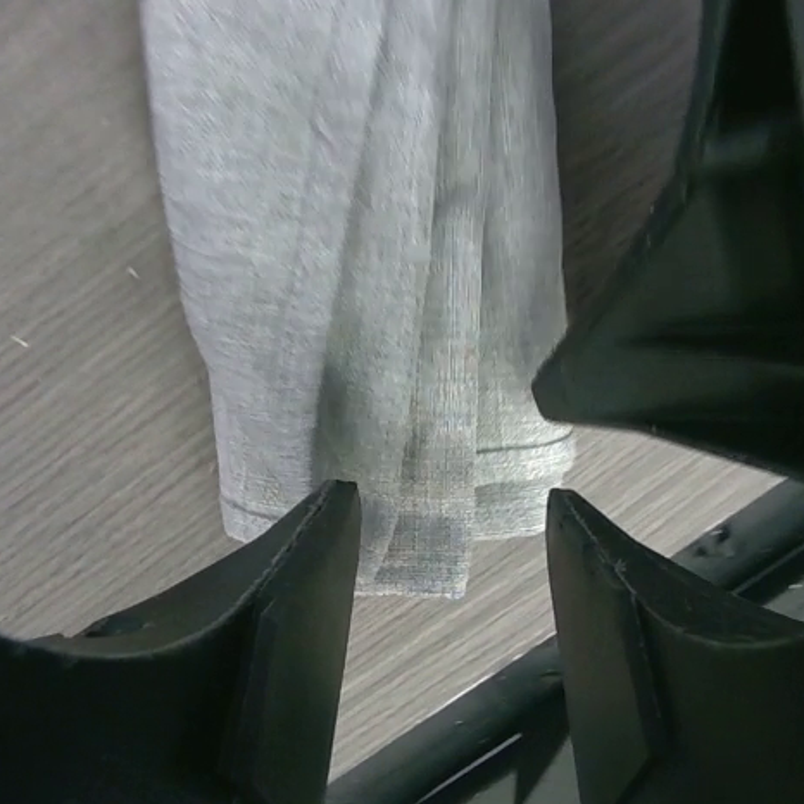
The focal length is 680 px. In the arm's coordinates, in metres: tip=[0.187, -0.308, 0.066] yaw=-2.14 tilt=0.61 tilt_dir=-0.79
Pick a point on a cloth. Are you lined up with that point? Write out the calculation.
Cloth: at (358, 147)
Going straight down, the gripper lands at: (435, 460)
Gap right in the picture: about -0.018 m
Gap up in the picture: about 0.074 m
Picture right, in the arm's axes = (cos(yaw), sin(yaw)) = (cos(-2.14), sin(-2.14)) = (-0.539, -0.842)
Picture up, in the arm's axes = (-sin(yaw), cos(yaw)) = (0.842, -0.539)
Move = gap right * picture right + gap up * picture up = -0.018 * (-0.539, -0.842) + 0.074 * (0.842, -0.539) = (0.072, -0.025) m
Goal = tip + move = (0.187, -0.308) + (0.072, -0.025) = (0.259, -0.333) m
Distance to move = sqrt(0.072^2 + (-0.025)^2) = 0.076 m
Lined up (within 0.02 m)? 0.076 >= 0.02, so no
